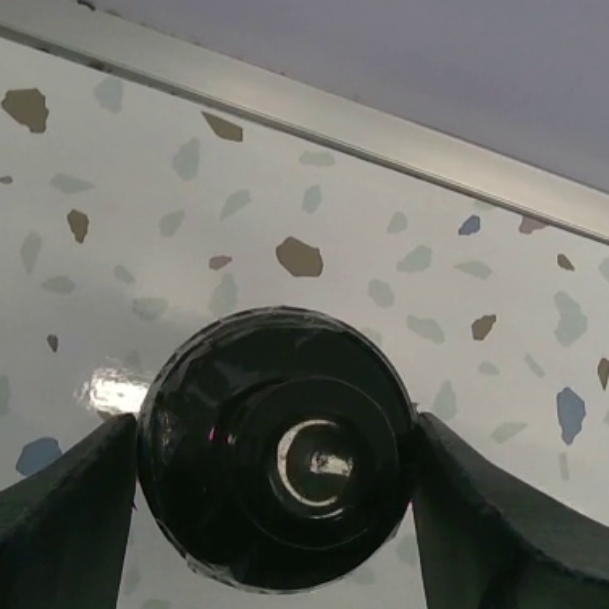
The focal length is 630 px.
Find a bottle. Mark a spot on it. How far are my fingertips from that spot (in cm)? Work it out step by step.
Where the fingertips would meet: at (279, 424), depth ≈ 14.8 cm
Bottle: at (280, 424), depth ≈ 11.4 cm
Forward = object depth − fingertip depth = 11.4 − 14.8 = -3.4 cm
Right of the fingertips ≈ 0.2 cm
Down from the fingertips ≈ -0.6 cm
Distance = √(forward² + right² + down²) = √((-3.4)² + 0.2² + (-0.6)²) = 3.5 cm
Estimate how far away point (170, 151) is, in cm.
24.0
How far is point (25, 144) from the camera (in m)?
0.232
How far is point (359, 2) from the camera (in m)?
0.248
